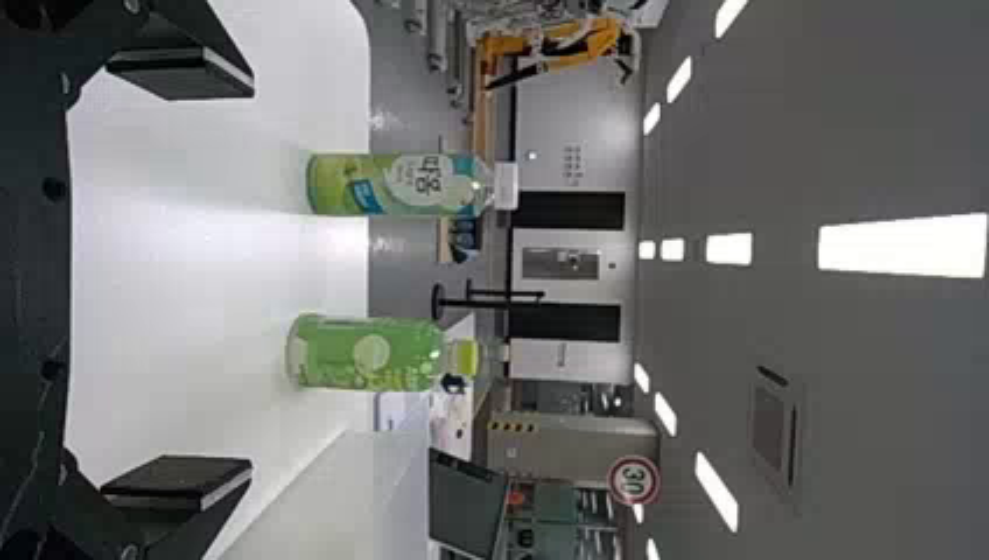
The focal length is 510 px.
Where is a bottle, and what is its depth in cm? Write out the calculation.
Location: (358, 355)
Endpoints: (287, 351), (478, 358)
Size in pixels = √((478 − 287)² + (358 − 351)²) = 191 px
Real size ≈ 15.6 cm
Distance = focal length × real size ÷ size in pixels = 510 × 15.6 ÷ 191 = 41.7 cm
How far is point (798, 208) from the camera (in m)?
3.590
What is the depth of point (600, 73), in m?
9.332
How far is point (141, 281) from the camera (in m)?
0.260
